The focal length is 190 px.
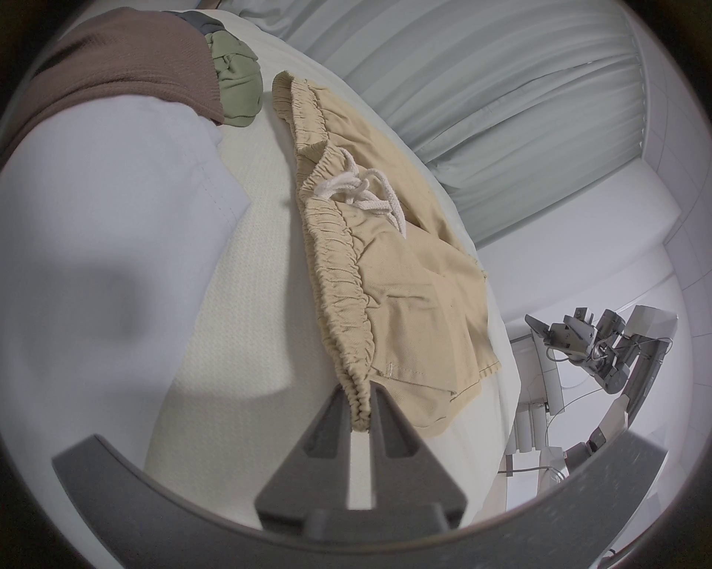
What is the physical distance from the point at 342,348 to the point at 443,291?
196 millimetres

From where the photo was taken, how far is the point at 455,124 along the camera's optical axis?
2.832 ft

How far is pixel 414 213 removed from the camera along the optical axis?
0.198m

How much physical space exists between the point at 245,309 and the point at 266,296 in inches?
0.50

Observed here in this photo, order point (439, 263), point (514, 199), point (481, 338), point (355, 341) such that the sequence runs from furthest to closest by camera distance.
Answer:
point (514, 199) > point (481, 338) > point (439, 263) > point (355, 341)

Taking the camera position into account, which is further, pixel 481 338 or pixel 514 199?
pixel 514 199

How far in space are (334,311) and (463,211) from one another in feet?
6.126

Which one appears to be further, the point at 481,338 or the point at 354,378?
the point at 481,338

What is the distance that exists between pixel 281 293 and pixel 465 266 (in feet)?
1.015

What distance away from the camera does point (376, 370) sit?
93 mm

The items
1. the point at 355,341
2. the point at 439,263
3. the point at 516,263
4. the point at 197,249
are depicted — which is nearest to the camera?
the point at 197,249

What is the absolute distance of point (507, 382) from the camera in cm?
46.1

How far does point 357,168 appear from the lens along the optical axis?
132 millimetres

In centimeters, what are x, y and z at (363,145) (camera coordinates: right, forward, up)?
(0.8, 15.5, 12.9)

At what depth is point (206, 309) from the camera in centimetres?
6.8

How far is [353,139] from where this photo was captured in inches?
5.93

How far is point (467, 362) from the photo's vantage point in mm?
207

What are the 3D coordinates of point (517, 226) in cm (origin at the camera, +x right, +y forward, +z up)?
(171.0, 161.1, 62.3)

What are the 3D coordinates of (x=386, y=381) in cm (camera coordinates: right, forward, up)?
(1.6, 9.3, -5.0)

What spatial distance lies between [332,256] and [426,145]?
4.442 ft

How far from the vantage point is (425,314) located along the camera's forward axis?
0.125m

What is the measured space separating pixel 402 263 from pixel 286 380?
101 millimetres

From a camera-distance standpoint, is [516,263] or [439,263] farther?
[516,263]
